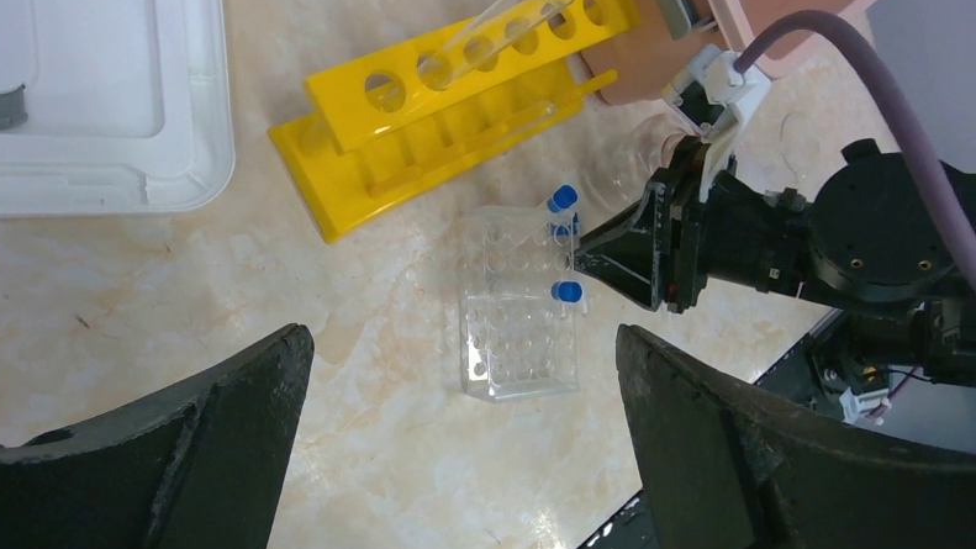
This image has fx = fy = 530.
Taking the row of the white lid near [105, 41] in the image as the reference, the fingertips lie below it.
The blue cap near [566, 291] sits 31.5 cm from the camera.
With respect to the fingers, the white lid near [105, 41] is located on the left.
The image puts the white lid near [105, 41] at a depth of 28.5 cm.
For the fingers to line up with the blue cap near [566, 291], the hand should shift 6.2 cm to the right.
